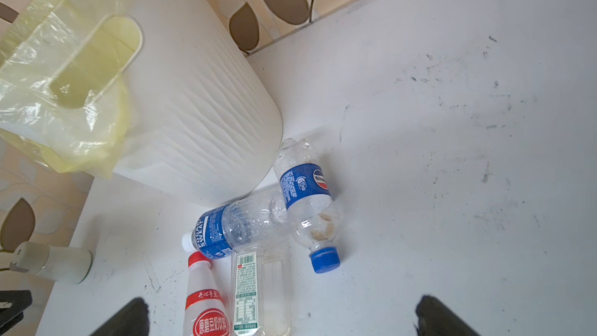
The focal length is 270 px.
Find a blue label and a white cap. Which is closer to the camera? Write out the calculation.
Blue label: pixel (302, 183), depth ≈ 32.0 cm
White cap: pixel (187, 240), depth ≈ 39.0 cm
Depths: 32.0 < 39.0
Closer to the camera: blue label
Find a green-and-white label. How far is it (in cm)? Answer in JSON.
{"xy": [246, 289], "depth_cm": 29.3}
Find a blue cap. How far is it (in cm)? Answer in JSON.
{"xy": [326, 262], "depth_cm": 28.6}
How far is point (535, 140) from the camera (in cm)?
27.3
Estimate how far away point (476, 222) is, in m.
0.27
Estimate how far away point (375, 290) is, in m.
0.28
